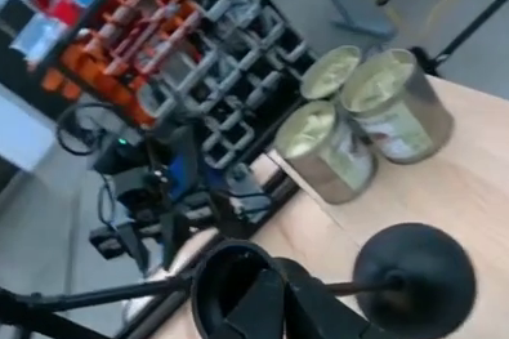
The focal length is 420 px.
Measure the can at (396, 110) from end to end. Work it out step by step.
Physical size: about 11.3 cm
Edges: (366, 62), (426, 156)
Size in the image = sqrt((426 - 366)^2 + (156 - 62)^2) = 112 px
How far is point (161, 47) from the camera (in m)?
2.220
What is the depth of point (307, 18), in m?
3.232
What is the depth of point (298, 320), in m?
0.083
